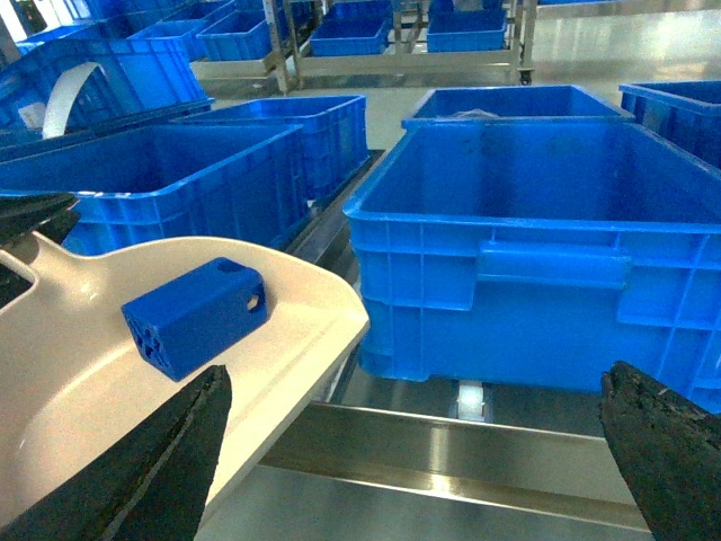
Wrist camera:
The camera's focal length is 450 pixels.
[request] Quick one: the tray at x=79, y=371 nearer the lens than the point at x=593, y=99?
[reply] Yep
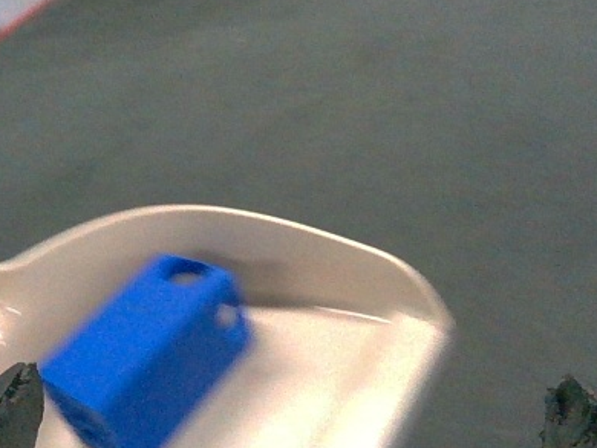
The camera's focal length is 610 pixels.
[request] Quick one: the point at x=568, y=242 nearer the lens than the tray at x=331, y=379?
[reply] Nope
